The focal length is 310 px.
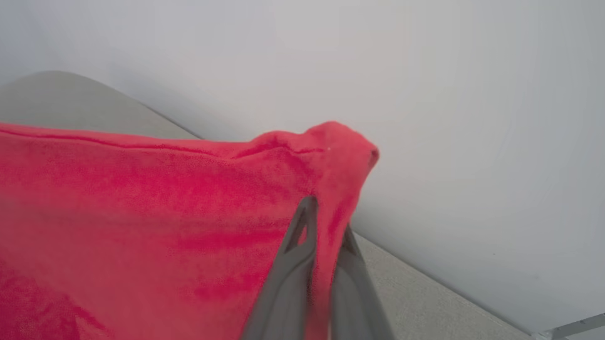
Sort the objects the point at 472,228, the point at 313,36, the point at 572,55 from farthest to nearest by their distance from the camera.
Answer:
the point at 472,228 → the point at 313,36 → the point at 572,55

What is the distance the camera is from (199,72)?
1.487ft

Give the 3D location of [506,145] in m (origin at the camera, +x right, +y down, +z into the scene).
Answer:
(0.216, -0.026, 0.316)

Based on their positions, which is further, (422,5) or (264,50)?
(264,50)

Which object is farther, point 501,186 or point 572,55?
point 501,186

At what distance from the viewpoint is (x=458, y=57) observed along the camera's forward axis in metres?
0.28

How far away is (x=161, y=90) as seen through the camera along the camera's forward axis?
528 millimetres

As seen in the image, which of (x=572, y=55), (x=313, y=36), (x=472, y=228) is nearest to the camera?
(x=572, y=55)

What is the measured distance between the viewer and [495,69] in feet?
0.88

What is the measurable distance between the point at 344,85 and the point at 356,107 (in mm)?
31

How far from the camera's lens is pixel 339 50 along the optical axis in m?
0.32

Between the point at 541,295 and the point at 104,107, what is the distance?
0.73 m

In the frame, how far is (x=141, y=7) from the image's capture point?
1.342 feet

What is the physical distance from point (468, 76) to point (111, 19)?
495 millimetres

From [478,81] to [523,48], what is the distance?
46 mm

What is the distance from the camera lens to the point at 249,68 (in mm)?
403

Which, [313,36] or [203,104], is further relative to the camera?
[203,104]

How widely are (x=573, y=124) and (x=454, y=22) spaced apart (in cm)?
14.7

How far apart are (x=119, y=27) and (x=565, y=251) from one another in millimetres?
693

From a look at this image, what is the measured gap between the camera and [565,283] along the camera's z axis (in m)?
0.42

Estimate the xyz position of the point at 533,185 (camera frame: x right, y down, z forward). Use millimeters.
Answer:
(258, 17, 335)

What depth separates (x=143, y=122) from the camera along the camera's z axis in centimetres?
47.4

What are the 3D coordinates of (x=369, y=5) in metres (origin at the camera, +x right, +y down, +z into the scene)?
(0.063, -0.153, 0.277)
